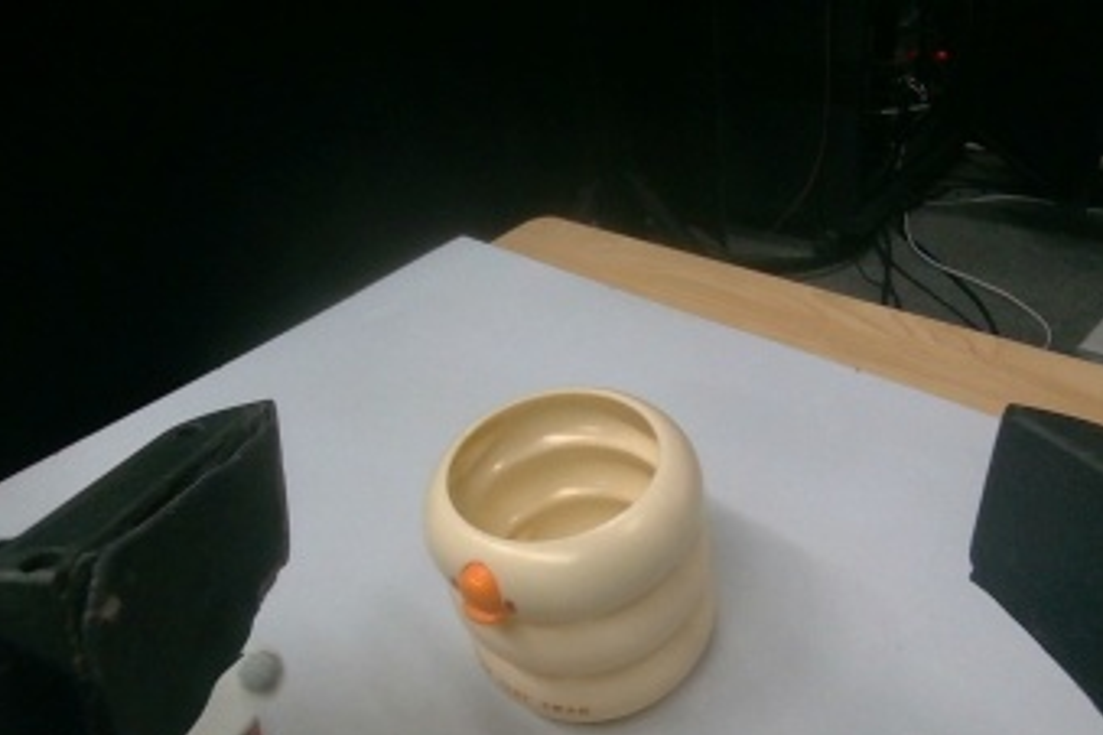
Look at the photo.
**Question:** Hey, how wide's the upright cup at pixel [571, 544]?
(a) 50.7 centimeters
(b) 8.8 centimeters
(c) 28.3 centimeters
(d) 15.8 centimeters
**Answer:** b

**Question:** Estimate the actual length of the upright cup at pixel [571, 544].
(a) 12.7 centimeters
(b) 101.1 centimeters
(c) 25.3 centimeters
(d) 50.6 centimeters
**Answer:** a

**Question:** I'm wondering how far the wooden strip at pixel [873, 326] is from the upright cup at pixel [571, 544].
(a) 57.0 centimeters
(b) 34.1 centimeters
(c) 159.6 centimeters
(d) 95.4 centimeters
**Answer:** b

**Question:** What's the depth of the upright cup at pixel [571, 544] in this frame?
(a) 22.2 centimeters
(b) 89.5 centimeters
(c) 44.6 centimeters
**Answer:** a

